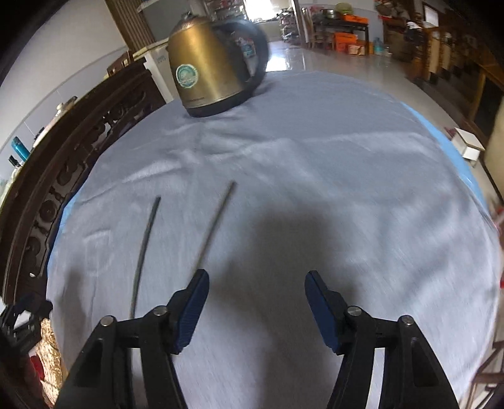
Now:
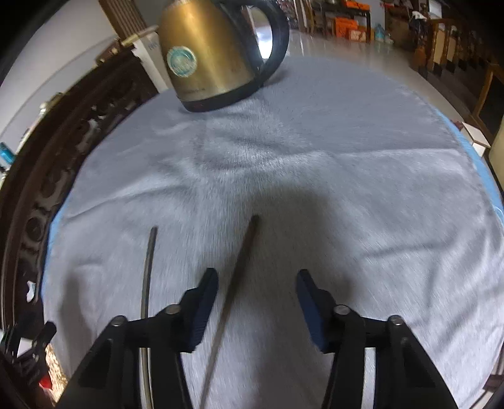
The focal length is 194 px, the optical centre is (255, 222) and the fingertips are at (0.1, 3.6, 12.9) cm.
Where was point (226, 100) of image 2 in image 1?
[221, 107]
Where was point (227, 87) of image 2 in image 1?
[222, 96]
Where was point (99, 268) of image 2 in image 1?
[107, 232]
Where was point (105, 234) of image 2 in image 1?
[115, 208]
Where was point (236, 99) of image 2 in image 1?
[230, 107]
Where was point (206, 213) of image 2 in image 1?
[199, 183]
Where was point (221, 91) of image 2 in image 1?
[217, 99]
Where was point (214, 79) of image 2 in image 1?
[212, 90]
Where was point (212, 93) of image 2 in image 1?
[210, 101]
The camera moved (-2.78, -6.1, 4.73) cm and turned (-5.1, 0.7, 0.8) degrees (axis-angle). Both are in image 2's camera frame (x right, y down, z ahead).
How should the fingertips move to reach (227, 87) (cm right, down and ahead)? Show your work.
Match in image 1: (222, 96)
Lens distortion: too large to triangulate
Depth by eye ~ 23.4 cm
Right of the camera ~ -4.1 cm
Down from the camera ~ -20.0 cm
From the fingertips = (right, down, depth) - fingertips = (-4.1, -20.0, 23.4) - (0.1, 3.6, 12.9) = (-4.2, -23.6, 10.5) cm
Would closing now pinch that exact spot? no
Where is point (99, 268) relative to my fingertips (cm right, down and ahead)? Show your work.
Match in image 1: (107, 232)
Lens distortion: too large to triangulate
Depth by eye ~ 19.1 cm
Right of the camera ~ -20.9 cm
Down from the camera ~ 6.2 cm
From the fingertips = (right, down, depth) - fingertips = (-20.9, 6.2, 19.1) - (0.1, 3.6, 12.9) = (-21.0, 2.6, 6.2) cm
Would closing now pinch that exact spot? no
